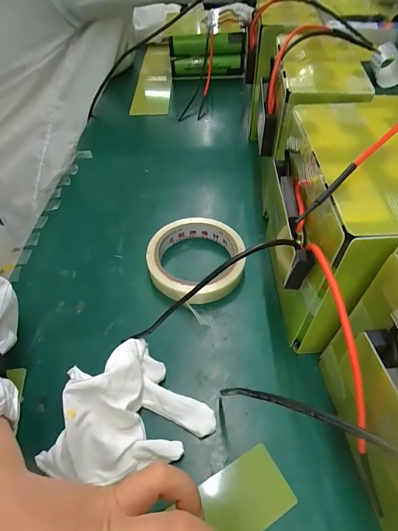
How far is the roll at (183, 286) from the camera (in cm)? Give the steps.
Endpoints: (146, 261), (245, 261)
Real span ≈ 10.3 cm
Span in the image = 245 - 146 = 99 px
Focal length ≈ 310 px
Depth = focal length × real span / span in the image = 310 × 10.3 / 99 = 32.3 cm
